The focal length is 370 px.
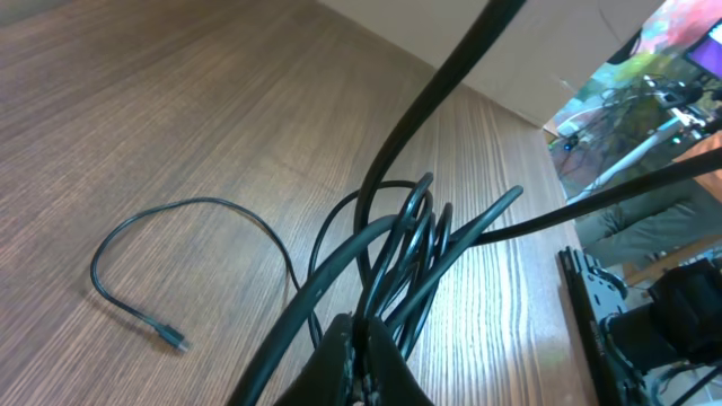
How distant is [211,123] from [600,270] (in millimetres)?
557

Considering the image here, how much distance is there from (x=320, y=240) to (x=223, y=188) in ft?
0.361

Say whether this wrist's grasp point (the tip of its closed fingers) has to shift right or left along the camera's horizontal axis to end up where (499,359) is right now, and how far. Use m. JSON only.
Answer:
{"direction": "right", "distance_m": 0.145}

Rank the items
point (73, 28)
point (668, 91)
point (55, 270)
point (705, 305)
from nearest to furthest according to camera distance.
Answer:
point (55, 270) → point (705, 305) → point (73, 28) → point (668, 91)

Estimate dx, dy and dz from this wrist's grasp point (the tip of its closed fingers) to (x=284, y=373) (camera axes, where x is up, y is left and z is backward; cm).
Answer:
(-9.8, 5.9, -18.8)

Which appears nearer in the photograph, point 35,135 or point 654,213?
point 35,135

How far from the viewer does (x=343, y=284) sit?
35.8 centimetres

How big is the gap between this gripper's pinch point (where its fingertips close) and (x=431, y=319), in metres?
0.301

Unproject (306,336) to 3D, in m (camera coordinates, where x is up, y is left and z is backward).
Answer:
(-0.112, 0.047, -0.309)

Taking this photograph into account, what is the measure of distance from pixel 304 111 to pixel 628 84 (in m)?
2.237

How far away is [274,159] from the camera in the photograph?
1.375 ft

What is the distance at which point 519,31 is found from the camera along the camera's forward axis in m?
0.711

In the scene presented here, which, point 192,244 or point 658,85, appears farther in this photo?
point 658,85

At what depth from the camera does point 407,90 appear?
66.9 centimetres

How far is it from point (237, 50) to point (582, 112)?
2269 mm

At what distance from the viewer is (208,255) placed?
1.035ft

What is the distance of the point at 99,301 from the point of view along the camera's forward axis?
0.851ft

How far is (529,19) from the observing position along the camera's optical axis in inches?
27.34

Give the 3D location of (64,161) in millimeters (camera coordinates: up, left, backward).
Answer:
(36, 255, -311)

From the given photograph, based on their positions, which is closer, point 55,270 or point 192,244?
point 55,270

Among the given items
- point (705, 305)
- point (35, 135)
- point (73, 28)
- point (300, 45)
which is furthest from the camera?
point (300, 45)

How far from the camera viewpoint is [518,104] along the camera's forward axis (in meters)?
0.809

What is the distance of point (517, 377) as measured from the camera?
377 millimetres

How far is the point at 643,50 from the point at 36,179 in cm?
249.0

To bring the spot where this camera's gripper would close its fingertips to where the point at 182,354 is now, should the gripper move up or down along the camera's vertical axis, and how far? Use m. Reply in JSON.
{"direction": "down", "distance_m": 0.075}

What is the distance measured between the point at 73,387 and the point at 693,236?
182.7cm

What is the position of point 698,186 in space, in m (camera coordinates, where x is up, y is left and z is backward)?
(0.063, -1.231, -1.320)
